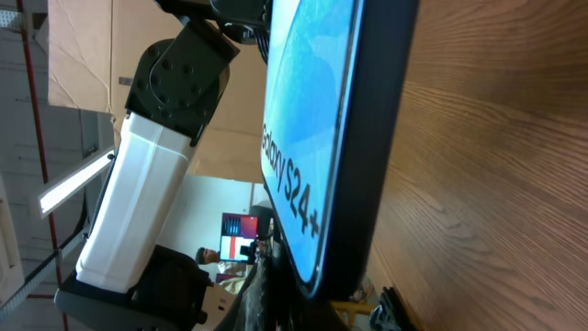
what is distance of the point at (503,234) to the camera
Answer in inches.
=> 13.0 inches
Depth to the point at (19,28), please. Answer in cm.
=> 233.7 centimetres
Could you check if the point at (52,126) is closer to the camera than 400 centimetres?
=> yes
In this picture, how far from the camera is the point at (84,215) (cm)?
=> 288.2 centimetres
